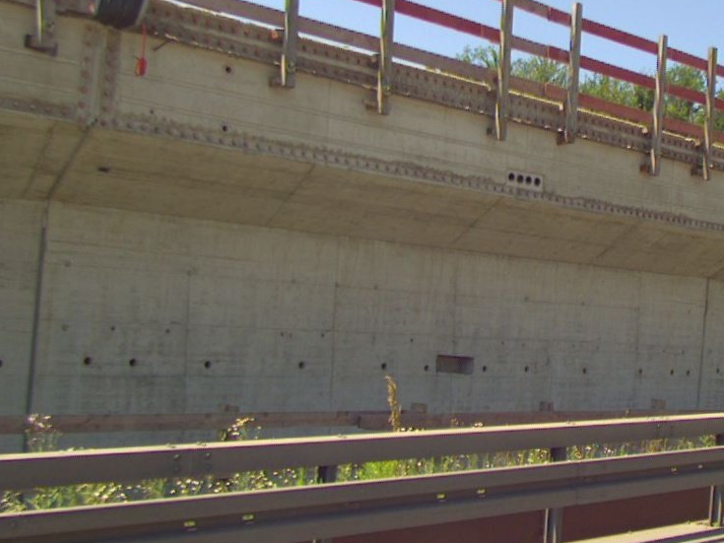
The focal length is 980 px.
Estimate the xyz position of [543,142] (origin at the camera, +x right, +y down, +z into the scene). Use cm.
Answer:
(217, -148, 1158)

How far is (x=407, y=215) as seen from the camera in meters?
11.2

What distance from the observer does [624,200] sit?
1237cm

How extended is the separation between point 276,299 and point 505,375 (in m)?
3.46

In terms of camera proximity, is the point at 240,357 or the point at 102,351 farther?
the point at 240,357

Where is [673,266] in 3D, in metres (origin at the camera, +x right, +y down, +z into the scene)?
(4.70, -0.08, 14.36)

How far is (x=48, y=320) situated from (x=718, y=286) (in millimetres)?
10235

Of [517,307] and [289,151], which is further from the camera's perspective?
[517,307]

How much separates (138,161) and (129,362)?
1922 mm

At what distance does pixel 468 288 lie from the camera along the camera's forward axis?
12.3m

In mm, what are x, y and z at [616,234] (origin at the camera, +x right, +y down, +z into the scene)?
(3411, -486, 12849)

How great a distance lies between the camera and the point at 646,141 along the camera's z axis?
1263 centimetres

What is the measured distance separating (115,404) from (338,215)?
3014 mm

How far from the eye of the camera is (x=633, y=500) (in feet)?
28.1

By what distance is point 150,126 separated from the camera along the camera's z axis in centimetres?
904

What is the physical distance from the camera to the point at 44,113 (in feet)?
28.0

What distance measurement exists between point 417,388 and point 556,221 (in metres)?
2.68

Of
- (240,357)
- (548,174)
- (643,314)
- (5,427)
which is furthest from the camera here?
(643,314)

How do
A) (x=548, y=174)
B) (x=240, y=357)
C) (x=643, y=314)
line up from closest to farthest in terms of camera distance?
1. (x=240, y=357)
2. (x=548, y=174)
3. (x=643, y=314)

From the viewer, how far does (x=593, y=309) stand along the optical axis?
13556 millimetres

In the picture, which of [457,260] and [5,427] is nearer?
[5,427]

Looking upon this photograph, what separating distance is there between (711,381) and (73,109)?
417 inches

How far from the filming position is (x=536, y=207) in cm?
1171
